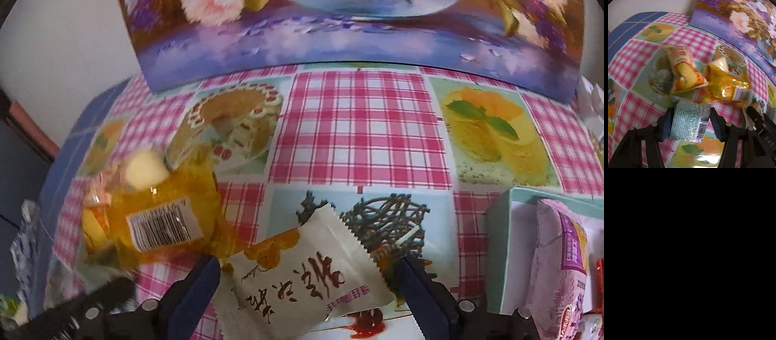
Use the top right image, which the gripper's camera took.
Question: is the green-and-white barcoded packet at pixel 688,120 nearer to camera compared to the spot at pixel 741,34
Format: JSON
Answer: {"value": true}

Question: In this picture, how far from the camera is the orange-and-cream cake packet at pixel 683,69, in centimetres? Format: JSON
Answer: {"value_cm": 11.1}

Question: Compute the depth of the spot at pixel 630,108 in camera coordinates. I need it in centimetres. Format: JSON
Answer: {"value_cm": 10.8}

Question: Report the point-to-point distance between the spot at pixel 741,34 and the green-and-white barcoded packet at pixel 688,120. I need it in centimetres. Format: JSON
Answer: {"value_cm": 28.2}

Question: How far would I have to move to get from the orange-and-cream cake packet at pixel 683,69 to the spot at pixel 659,64 in a straight line, in centimetres? Format: JSON
Answer: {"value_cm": 6.9}

